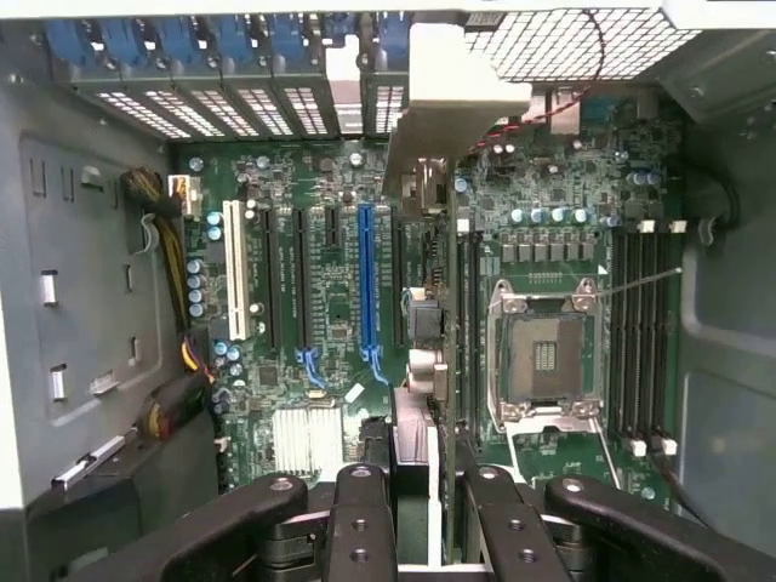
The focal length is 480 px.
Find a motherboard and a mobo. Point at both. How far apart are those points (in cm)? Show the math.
Motherboard: at (326, 304), depth ≈ 31.1 cm
Mobo: at (534, 206), depth ≈ 30.8 cm
Gap across the image ≈ 14.8 cm
Depth gap = 31.1 − 30.8 = 0.3 cm
Total distance = √(gap across the image² + depth gap²) = √(14.8² + 0.3²) = 14.8 cm
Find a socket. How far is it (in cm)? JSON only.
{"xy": [547, 358], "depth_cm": 31.7}
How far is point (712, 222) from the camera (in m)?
0.29
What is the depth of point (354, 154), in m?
0.30
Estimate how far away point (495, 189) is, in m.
0.31
